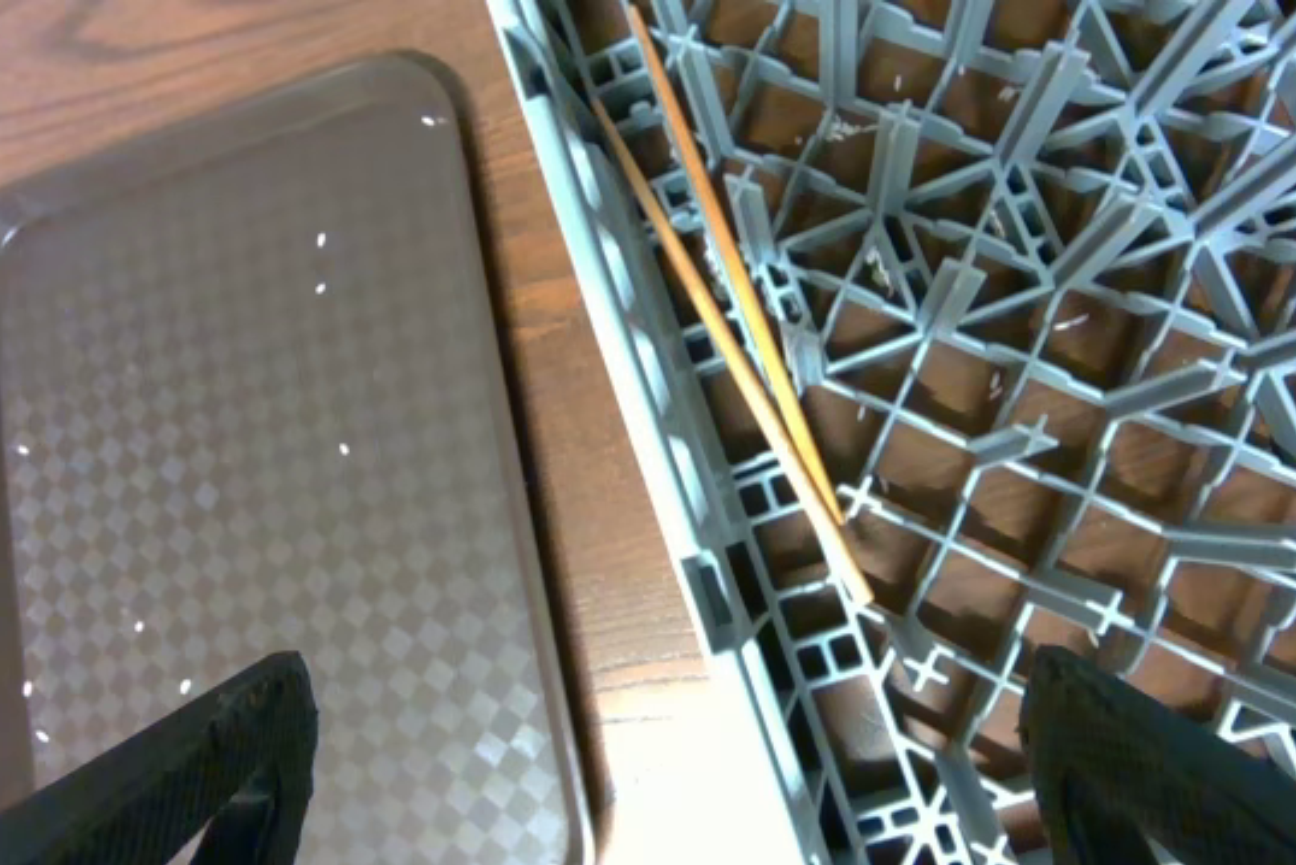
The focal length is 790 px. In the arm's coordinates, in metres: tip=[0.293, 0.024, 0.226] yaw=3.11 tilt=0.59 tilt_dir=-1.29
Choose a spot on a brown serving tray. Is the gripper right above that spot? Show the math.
Brown serving tray: at (244, 497)
Going straight down, the gripper lands at: (788, 591)
Gap right in the image ≈ -0.260 m
Gap up in the image ≈ 0.038 m
Image right, in the arm's axes = (cos(yaw), sin(yaw)) = (cos(3.11), sin(3.11)) = (-1.000, 0.032)
Image up, in the arm's axes = (-sin(yaw), cos(yaw)) = (-0.032, -1.000)
Move = gap right × image right + gap up × image up = -0.260 × (-1.000, 0.032) + 0.038 × (-0.032, -1.000) = (0.259, -0.046) m
Target = tip + move = (0.293, 0.024) + (0.259, -0.046) = (0.552, -0.022) m
Distance to move = √(0.259² + (-0.046)²) = 0.263 m
Lined up (within 0.02 m)? 0.263 ≥ 0.02, so no
